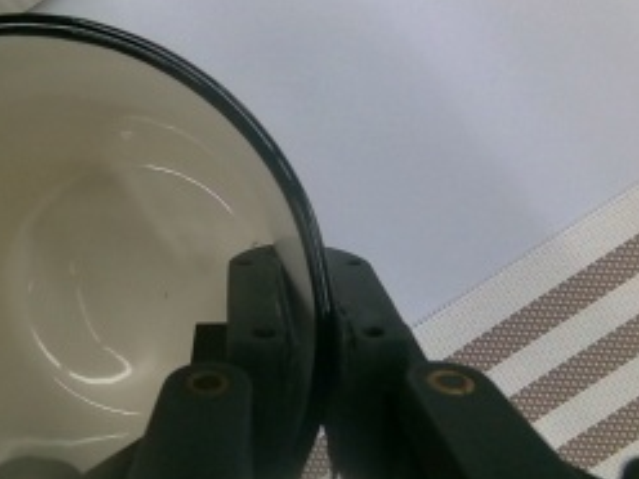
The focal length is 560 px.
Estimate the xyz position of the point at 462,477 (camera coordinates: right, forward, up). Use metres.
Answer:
(0.014, 0.056, -0.023)

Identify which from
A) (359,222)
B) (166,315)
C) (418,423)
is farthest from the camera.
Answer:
(359,222)

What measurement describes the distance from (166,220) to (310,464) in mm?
98

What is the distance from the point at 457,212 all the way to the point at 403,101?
1.74 inches

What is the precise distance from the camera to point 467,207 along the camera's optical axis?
20.7cm

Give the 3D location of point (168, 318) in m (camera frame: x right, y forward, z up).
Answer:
(-0.045, 0.164, -0.024)

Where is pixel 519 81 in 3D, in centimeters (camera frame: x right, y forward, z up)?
(7.0, 21.4, 5.7)

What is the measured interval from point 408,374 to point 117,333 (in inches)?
4.42

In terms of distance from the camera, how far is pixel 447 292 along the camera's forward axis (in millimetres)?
203

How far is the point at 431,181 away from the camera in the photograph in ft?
0.679

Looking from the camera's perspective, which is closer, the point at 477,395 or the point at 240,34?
the point at 477,395

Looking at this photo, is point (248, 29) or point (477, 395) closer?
point (477, 395)

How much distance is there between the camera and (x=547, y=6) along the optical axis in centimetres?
21.8

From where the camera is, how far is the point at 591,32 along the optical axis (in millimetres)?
218

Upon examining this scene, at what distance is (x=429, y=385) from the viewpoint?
0.071 metres

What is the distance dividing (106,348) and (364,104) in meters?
0.123

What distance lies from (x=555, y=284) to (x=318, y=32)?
0.123m

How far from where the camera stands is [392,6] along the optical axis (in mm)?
213

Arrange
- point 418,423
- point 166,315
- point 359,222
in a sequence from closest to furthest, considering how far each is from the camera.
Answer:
point 418,423 → point 166,315 → point 359,222

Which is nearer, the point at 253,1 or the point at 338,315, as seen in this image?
the point at 338,315

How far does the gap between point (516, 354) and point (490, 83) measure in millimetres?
96

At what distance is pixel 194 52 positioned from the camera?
206 millimetres

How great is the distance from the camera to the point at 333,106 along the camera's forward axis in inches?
8.16
